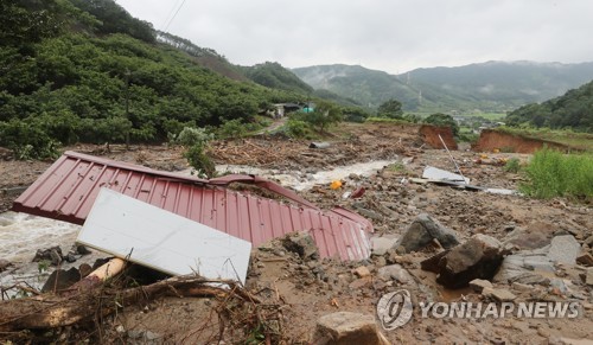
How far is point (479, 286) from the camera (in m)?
2.832
